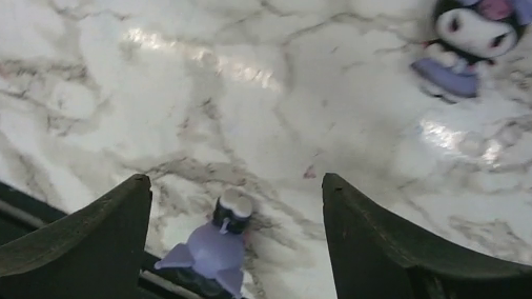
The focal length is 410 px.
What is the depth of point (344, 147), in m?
0.229
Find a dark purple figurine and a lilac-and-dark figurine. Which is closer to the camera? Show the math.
Dark purple figurine: at (208, 262), depth ≈ 23.8 cm
Lilac-and-dark figurine: at (486, 7), depth ≈ 15.9 cm
Depths: 15.9 < 23.8
Answer: lilac-and-dark figurine
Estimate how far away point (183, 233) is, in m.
0.283
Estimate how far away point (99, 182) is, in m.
0.290
